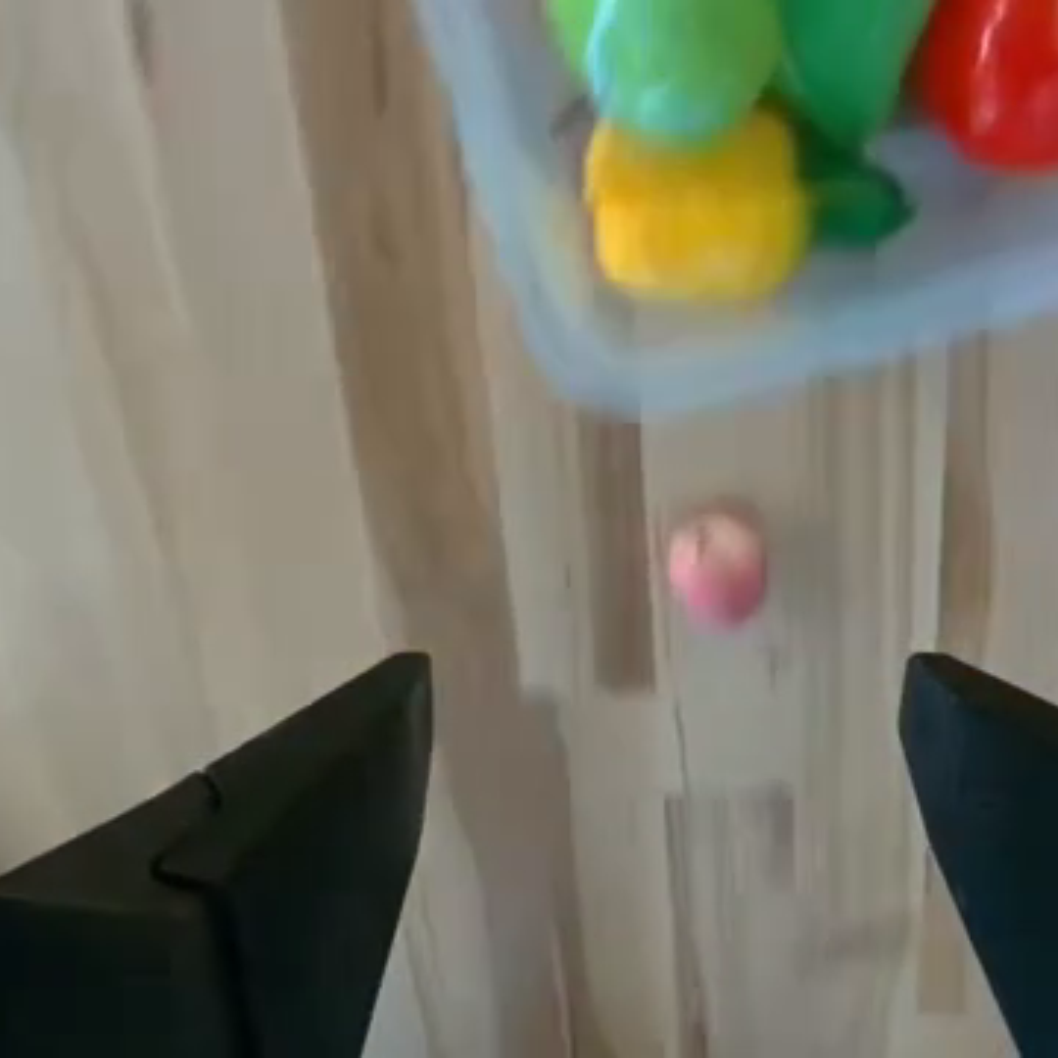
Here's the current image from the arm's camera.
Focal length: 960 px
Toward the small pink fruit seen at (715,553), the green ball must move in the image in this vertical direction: down.
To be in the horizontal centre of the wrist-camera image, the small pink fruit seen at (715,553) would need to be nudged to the left.
